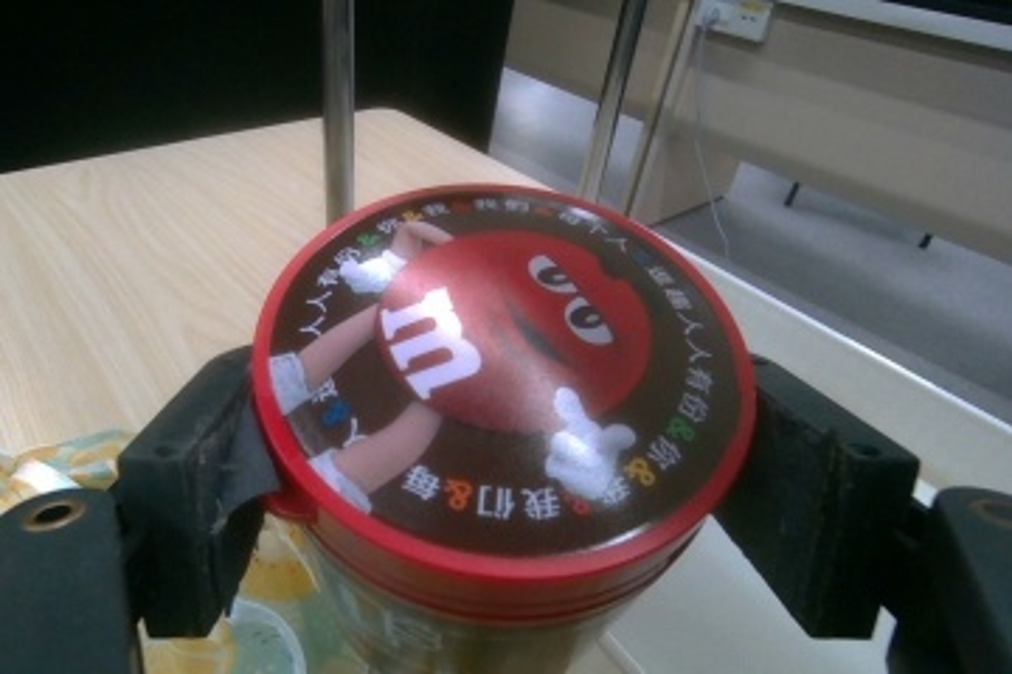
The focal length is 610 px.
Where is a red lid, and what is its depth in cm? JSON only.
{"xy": [504, 369], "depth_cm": 7.9}
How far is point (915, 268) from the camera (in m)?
1.810
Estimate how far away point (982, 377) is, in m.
1.426
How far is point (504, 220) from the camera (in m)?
0.098
